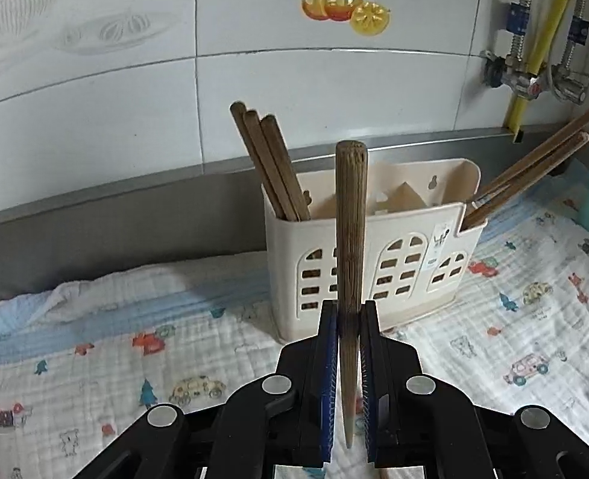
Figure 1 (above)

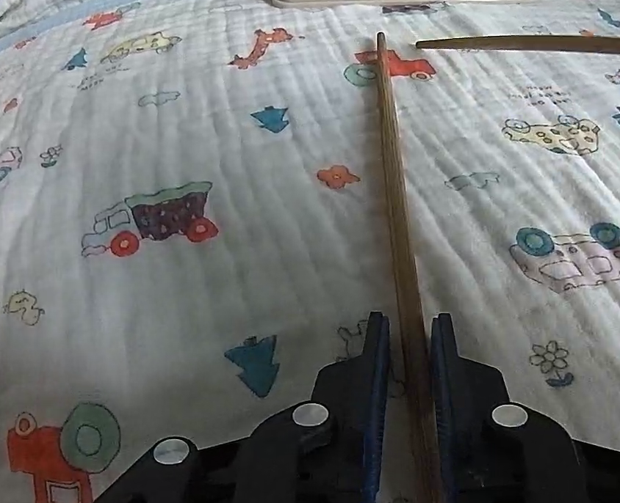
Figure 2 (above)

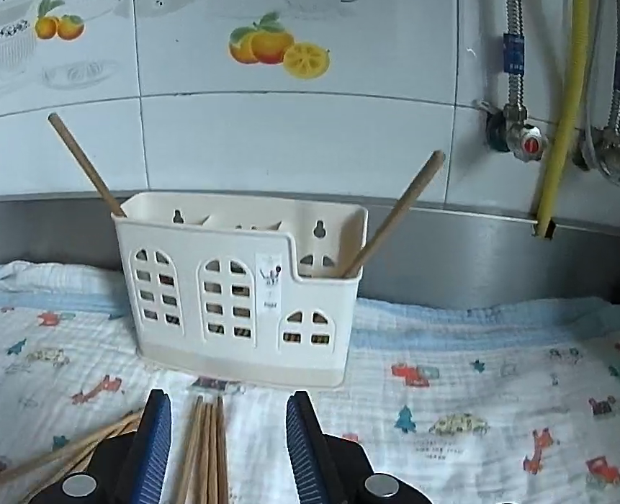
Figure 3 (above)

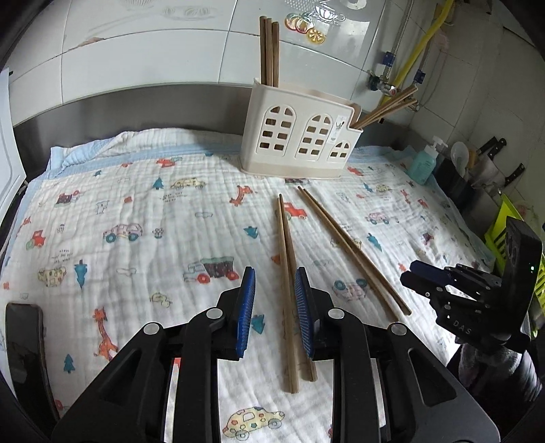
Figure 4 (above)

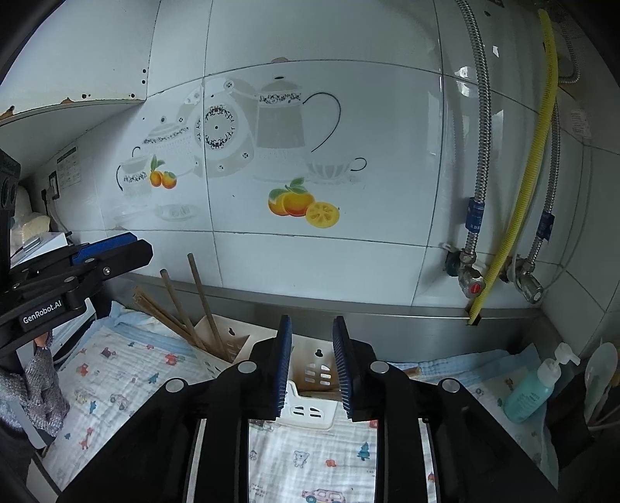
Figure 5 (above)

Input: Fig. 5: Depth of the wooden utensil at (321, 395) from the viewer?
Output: 0.239 metres, roughly.
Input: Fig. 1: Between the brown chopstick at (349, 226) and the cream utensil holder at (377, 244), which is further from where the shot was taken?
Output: It would be the cream utensil holder.
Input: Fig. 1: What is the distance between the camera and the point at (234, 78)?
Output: I'd estimate 0.325 metres.
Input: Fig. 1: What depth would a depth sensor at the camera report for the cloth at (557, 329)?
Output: 0.325 metres from the camera.
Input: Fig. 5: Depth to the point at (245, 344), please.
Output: I'd say 0.285 metres.
